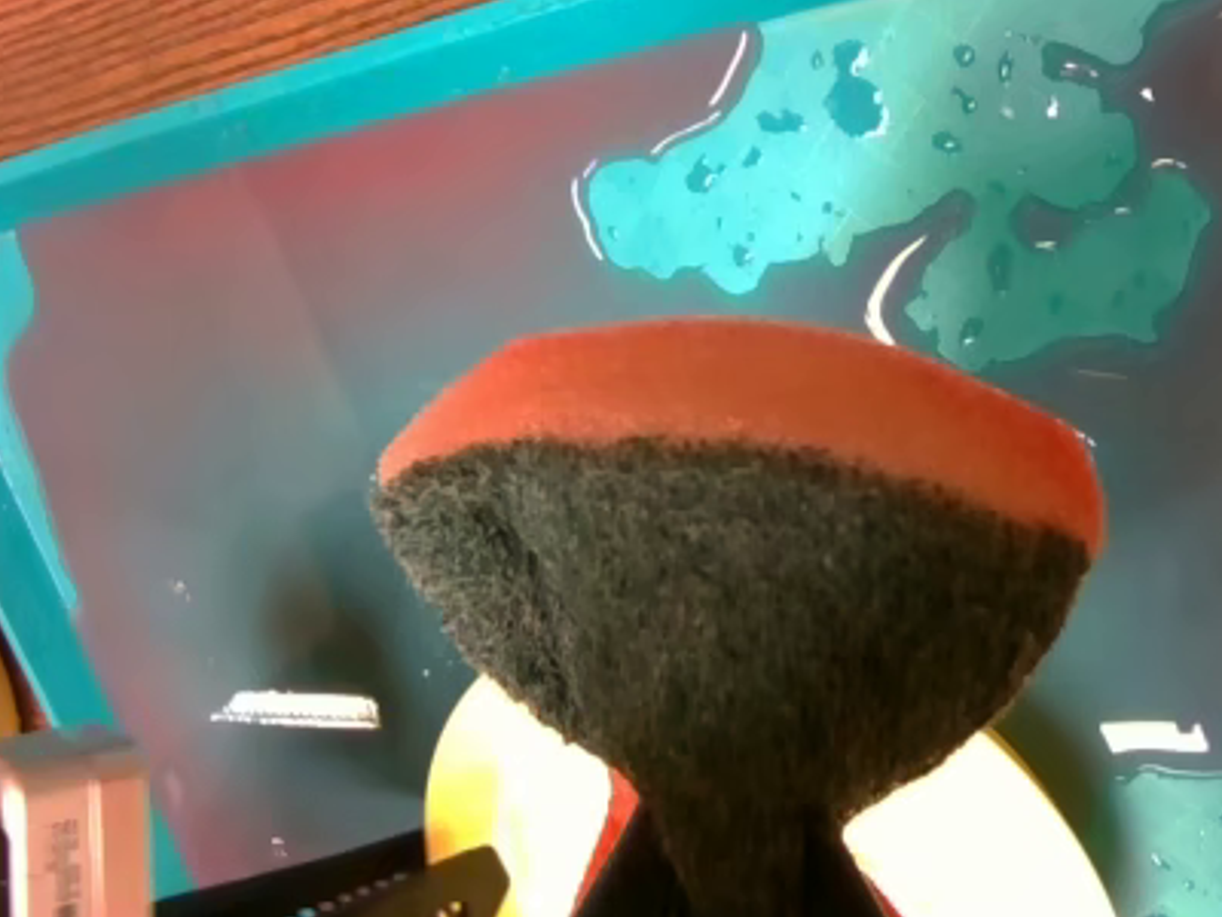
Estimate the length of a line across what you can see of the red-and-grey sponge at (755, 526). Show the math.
Actual span ≈ 4.4 cm
Edge pixels: (598, 330), (941, 756)
Span in the image = √((941 − 598)² + (756 − 330)²) = 547 px
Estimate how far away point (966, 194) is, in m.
0.191
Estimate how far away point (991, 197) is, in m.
0.189
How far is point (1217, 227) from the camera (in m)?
0.178
